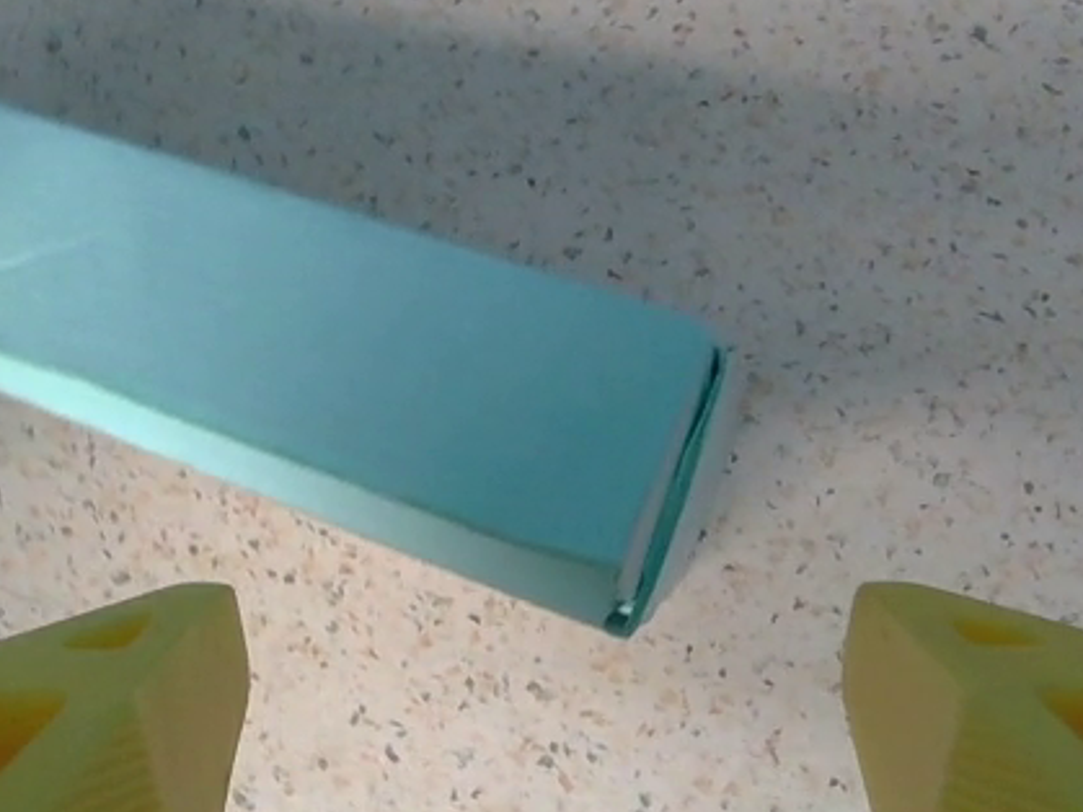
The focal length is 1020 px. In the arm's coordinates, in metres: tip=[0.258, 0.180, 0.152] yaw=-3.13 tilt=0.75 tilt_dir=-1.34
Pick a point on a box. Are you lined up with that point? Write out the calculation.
Box: pixel (295, 355)
Where the gripper would land, going straight down: (592, 611)
Error right in the image ≈ -0.041 m
Error up in the image ≈ 0.032 m
Image right, in the arm's axes = (cos(yaw), sin(yaw)) = (cos(-3.13), sin(-3.13)) = (-1.000, -0.012)
Image up, in the arm's axes = (-sin(yaw), cos(yaw)) = (0.012, -1.000)
Move = error right × image right + error up × image up = -0.041 × (-1.000, -0.012) + 0.032 × (0.012, -1.000) = (0.041, -0.032) m
Target = tip + move = (0.258, 0.180) + (0.041, -0.032) = (0.299, 0.148) m
Distance to move = √(0.041² + (-0.032)²) = 0.052 m
Lined up (within 0.02 m)? 0.052 ≥ 0.02, so no
